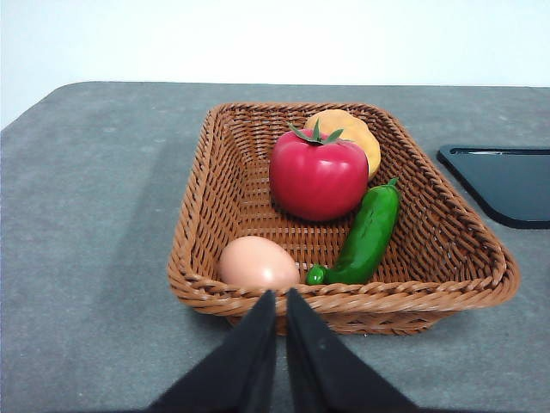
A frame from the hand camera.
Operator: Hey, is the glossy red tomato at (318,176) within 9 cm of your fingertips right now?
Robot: nope
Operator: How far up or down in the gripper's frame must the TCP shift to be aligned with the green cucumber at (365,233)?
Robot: 4.8 cm down
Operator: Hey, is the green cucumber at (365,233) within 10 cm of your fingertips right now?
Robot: nope
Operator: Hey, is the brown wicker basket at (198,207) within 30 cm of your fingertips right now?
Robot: yep
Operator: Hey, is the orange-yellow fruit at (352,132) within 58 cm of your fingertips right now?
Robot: yep
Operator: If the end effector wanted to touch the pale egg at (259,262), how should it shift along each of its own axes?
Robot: 1.5 cm left, then 4.9 cm down, then 11.4 cm forward
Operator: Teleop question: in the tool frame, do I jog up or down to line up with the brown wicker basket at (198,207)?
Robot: down
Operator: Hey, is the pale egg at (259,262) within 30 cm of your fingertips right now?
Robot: yep
